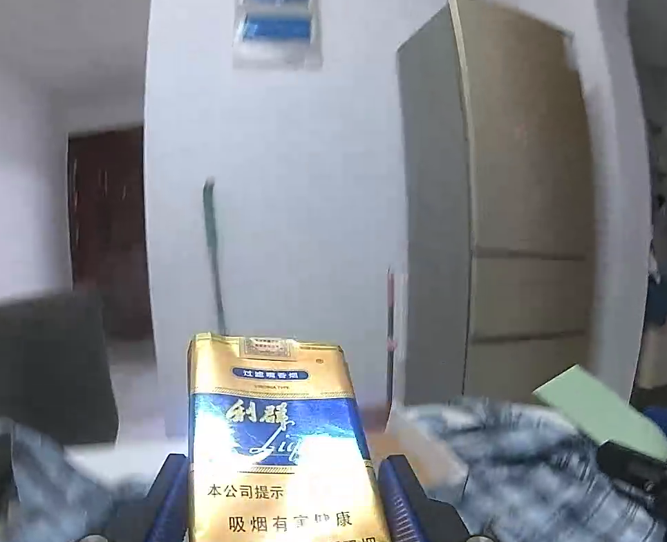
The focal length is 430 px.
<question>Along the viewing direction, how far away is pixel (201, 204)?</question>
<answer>1.44 m</answer>
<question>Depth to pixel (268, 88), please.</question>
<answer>1.47 m</answer>
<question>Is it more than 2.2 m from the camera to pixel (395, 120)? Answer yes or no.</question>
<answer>no</answer>
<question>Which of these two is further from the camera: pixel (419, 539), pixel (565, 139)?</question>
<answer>pixel (565, 139)</answer>
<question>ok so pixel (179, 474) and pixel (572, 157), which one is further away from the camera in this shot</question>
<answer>pixel (572, 157)</answer>
